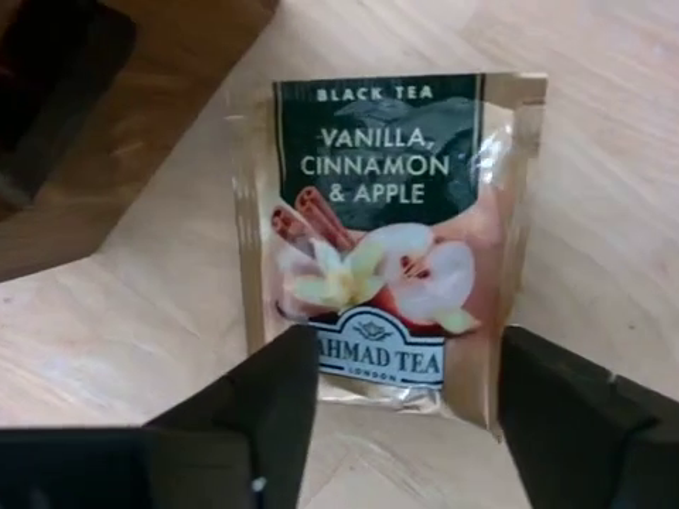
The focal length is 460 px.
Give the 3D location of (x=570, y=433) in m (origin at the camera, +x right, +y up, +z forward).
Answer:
(0.036, -0.028, 0.069)

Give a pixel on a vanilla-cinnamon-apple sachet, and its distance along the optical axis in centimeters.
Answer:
[389,242], 9.5 centimeters

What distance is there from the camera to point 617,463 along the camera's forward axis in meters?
0.059

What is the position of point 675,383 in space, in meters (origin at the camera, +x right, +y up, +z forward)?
(0.066, -0.026, 0.087)

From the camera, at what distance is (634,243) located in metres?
0.081

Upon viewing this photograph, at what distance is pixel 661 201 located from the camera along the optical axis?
0.079 m

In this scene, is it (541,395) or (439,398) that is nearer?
(541,395)

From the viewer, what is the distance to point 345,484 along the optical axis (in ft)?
0.347

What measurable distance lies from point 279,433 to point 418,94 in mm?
65

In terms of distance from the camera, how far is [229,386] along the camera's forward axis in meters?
0.071

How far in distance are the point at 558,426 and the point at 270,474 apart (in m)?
0.046

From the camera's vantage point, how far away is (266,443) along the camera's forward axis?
0.065 metres

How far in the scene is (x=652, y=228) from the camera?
3.15 inches

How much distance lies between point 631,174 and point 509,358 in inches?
1.61

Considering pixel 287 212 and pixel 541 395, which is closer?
pixel 541 395

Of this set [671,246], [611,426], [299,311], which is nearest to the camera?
[611,426]

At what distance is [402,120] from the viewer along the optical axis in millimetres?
89

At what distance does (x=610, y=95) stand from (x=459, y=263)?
1.62 inches
